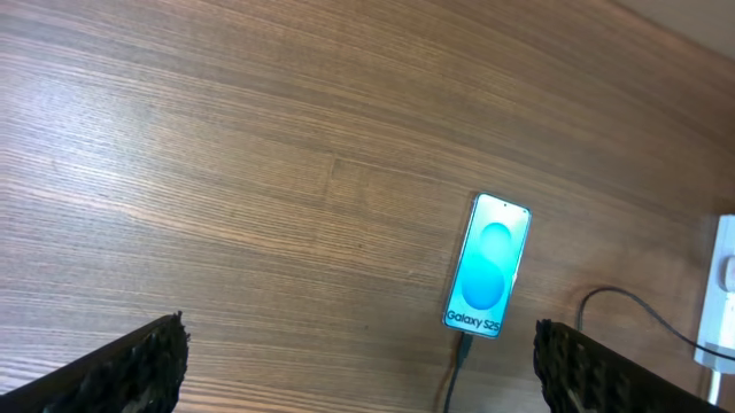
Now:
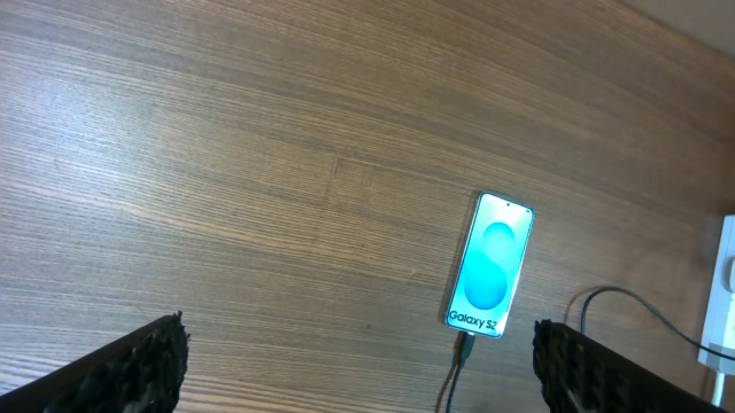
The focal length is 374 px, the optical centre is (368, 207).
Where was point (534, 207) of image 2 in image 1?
[531, 207]
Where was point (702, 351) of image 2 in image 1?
[698, 350]
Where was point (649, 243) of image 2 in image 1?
[645, 243]
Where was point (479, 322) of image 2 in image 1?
[477, 322]
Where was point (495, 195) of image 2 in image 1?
[492, 195]
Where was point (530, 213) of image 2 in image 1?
[526, 214]
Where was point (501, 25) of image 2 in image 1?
[497, 26]
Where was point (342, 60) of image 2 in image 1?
[339, 61]
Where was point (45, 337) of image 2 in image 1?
[42, 339]
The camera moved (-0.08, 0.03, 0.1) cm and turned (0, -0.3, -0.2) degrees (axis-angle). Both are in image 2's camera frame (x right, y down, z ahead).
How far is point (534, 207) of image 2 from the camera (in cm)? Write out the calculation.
Match in image 1: (531, 207)
Lens distortion: small
Without the rotation = (531, 207) rotated by (0, 0.3, 0.2) degrees = (533, 208)
Disparity in x = 533 - 534 = -1 px, too small to triangulate
Depth by eye ≈ 41.9 cm
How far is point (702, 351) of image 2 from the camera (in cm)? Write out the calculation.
Match in image 1: (698, 350)
Lens distortion: small
Without the rotation = (698, 350) rotated by (0, 0.3, 0.2) degrees = (701, 352)
Disparity in x = 701 - 702 = -1 px, too small to triangulate
Depth by eye ≈ 48.3 cm
